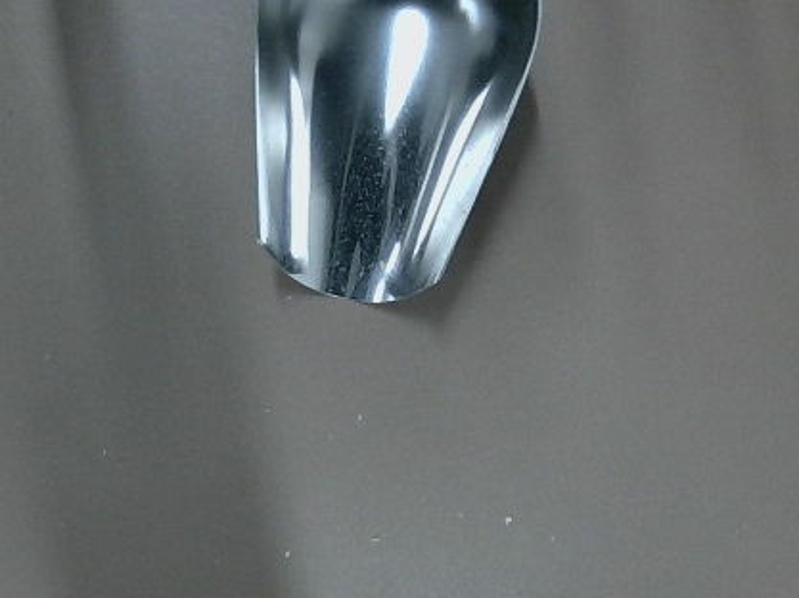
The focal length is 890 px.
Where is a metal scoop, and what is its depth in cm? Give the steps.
Pixel: (399, 27)
Opposite edges: (257, 105), (514, 105)
Size in pixels = 514 - 257 = 257 px
Real size ≈ 9.2 cm
Distance from the camera = focal length × real size / size in pixels = 890 × 9.2 / 257 = 31.9 cm
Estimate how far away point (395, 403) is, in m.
0.34
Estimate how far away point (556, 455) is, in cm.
34.2
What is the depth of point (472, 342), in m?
0.34
